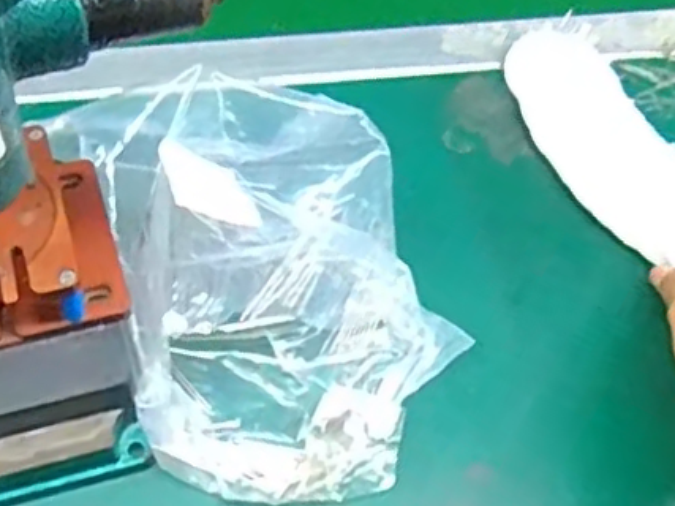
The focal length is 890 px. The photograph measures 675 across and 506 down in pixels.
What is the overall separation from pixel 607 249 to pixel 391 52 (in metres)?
0.181

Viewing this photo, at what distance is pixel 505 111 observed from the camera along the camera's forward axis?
0.574 metres

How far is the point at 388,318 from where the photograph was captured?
0.483 meters

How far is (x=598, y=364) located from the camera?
1.635 feet

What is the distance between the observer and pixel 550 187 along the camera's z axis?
1.794 feet

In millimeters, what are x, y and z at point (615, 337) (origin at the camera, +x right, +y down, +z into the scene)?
(140, 42, 505)

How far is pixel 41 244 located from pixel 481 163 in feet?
0.923

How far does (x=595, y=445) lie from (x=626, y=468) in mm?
16

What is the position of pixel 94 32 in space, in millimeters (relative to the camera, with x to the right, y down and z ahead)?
(-78, -71, 275)

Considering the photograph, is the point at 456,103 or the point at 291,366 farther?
the point at 456,103

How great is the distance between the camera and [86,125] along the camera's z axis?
47.8 centimetres

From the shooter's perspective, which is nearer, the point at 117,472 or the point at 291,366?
the point at 117,472

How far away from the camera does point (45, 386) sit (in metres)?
0.382

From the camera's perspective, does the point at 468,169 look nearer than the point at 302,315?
No

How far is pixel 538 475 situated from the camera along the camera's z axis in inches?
18.17

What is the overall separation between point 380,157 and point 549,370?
142 millimetres

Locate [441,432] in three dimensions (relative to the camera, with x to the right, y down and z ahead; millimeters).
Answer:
(48, 86, 460)

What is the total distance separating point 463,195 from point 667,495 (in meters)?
0.180

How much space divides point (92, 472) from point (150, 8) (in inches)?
9.39

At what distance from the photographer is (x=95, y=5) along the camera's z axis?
0.270 metres

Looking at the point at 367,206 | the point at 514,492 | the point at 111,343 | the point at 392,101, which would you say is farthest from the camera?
the point at 392,101

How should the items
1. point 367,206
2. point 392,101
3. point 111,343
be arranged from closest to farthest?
point 111,343 < point 367,206 < point 392,101

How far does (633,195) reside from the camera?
541 millimetres
